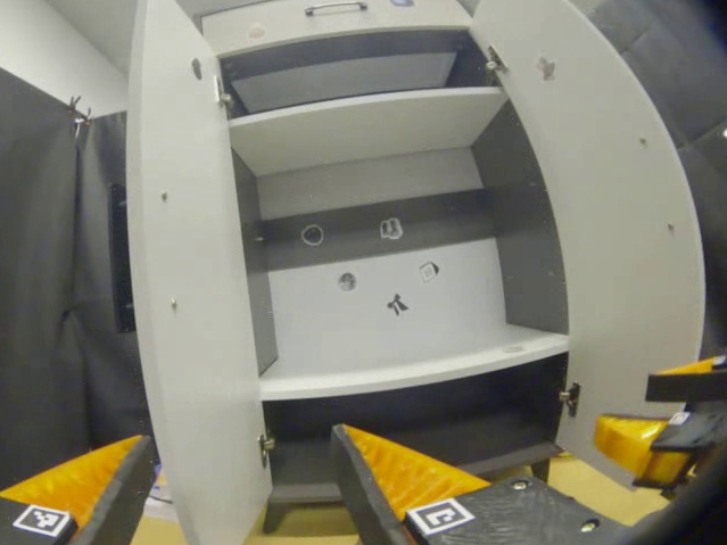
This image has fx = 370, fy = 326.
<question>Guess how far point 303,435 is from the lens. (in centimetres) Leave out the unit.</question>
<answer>66.1</answer>
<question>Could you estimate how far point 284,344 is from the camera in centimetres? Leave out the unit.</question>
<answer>75.5</answer>
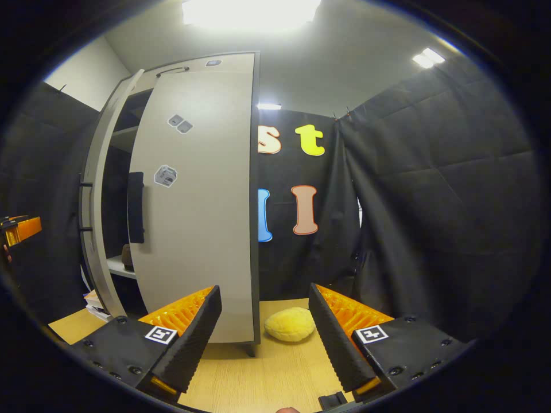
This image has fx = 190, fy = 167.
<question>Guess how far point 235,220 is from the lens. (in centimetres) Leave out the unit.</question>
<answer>32.6</answer>
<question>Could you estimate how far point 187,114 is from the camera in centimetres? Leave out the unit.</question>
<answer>29.5</answer>
